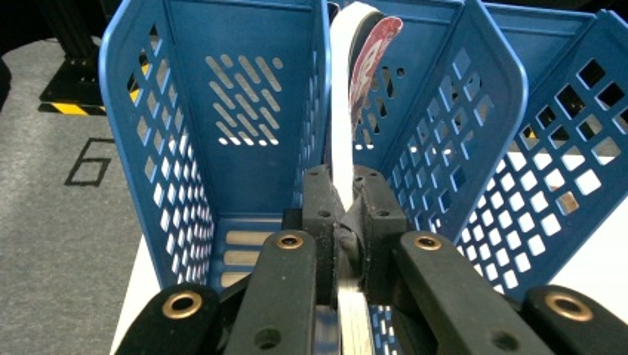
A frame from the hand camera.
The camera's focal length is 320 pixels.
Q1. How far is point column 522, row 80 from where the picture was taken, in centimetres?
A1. 13.4 cm

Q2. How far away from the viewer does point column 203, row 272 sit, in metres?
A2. 0.303 m

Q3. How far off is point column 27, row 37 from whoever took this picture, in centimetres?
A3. 117.8 cm

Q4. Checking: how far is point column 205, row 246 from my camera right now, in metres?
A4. 0.303 m

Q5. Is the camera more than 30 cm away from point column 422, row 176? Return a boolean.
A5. false

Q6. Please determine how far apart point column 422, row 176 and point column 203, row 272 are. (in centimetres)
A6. 21.7 cm

